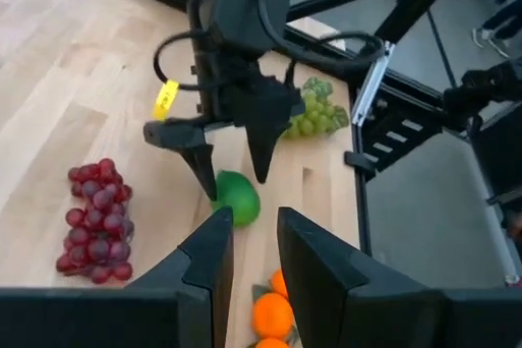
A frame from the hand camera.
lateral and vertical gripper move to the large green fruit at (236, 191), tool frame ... right by 0.3 centimetres, down by 9.8 centimetres
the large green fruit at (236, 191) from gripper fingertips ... 26.6 centimetres
